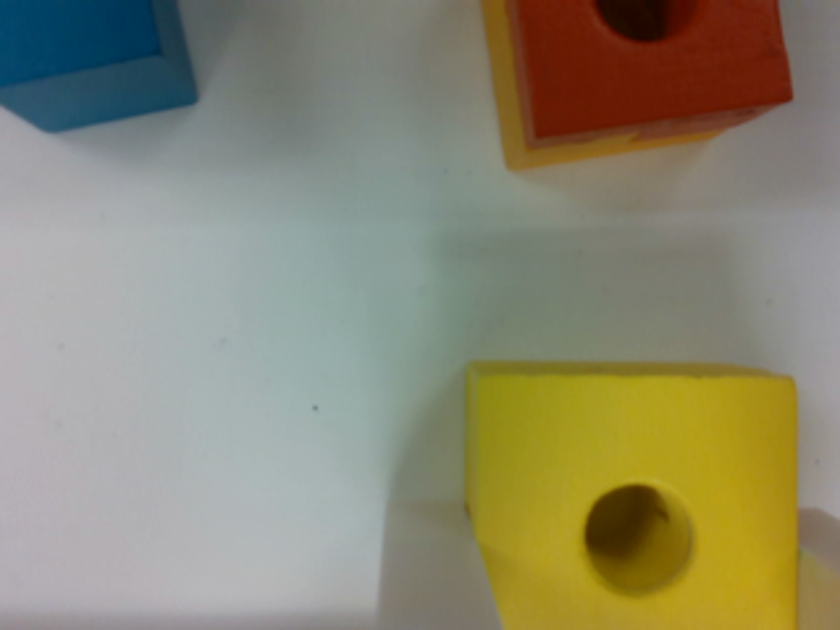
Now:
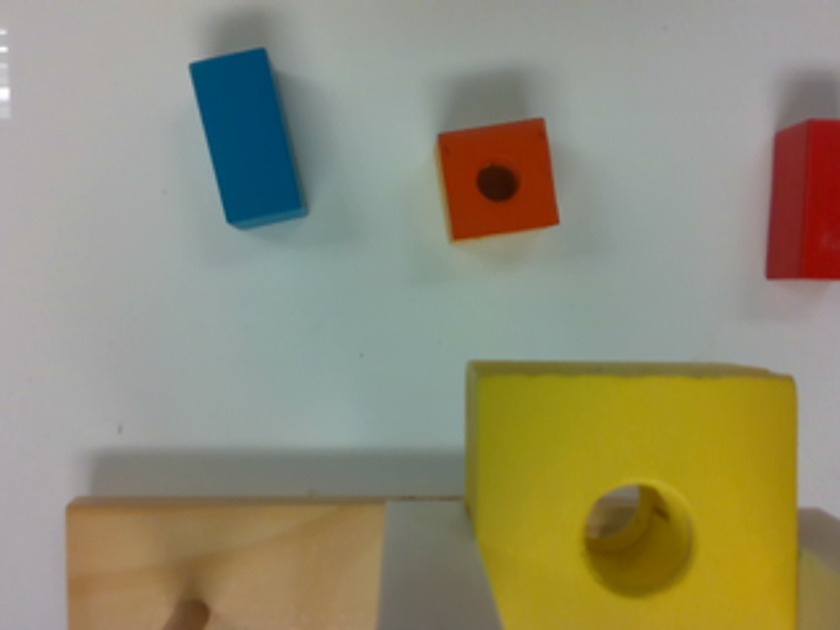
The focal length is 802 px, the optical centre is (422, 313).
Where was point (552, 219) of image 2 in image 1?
[774, 91]
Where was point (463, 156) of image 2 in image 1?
out of view
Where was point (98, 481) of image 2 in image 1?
out of view
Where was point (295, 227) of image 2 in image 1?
[169, 123]
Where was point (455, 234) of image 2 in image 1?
[534, 129]
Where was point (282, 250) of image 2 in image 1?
[139, 175]
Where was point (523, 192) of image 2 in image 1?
[707, 22]
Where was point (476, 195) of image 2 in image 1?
[592, 26]
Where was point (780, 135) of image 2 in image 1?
out of view
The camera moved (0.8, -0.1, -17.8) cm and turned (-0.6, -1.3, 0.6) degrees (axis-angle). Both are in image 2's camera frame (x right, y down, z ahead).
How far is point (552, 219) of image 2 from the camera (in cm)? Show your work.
In image 1: (774, 91)
Lens distortion: small
With the camera's turn undone = (774, 91) rotated by (0.6, 1.3, -0.6) degrees = (795, 76)
Parallax in x = 795 - 552 = 243 px
Pixels from centre = 795 - 422 = 373 px
Depth = (focal length * move right - pixels from centre * move ahead) / parallax = (802 * 0.8 - 373 * (-17.8)) / 243 = (641.6 - (-6639.4)) / 243 = 7281 / 243 = 30.0 cm
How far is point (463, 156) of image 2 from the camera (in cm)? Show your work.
In image 1: out of view, so can't triangulate
Depth ≈ 30.0 cm
